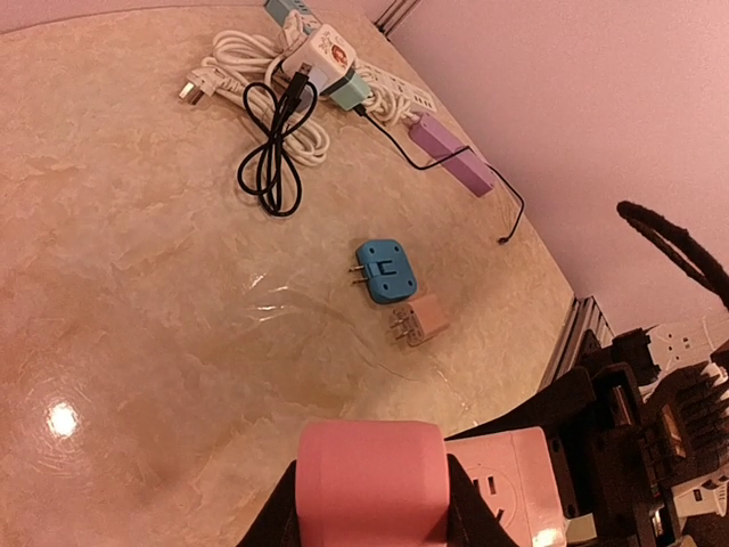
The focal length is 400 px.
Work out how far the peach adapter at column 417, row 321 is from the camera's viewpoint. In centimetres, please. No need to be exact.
~39 cm
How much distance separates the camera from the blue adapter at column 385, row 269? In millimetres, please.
~403 mm
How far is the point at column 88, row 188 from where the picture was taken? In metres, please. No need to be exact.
~0.27 m
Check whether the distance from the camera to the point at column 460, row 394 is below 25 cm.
nope
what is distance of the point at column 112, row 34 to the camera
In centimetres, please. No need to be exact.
~33 cm
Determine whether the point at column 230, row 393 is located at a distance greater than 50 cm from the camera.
nope
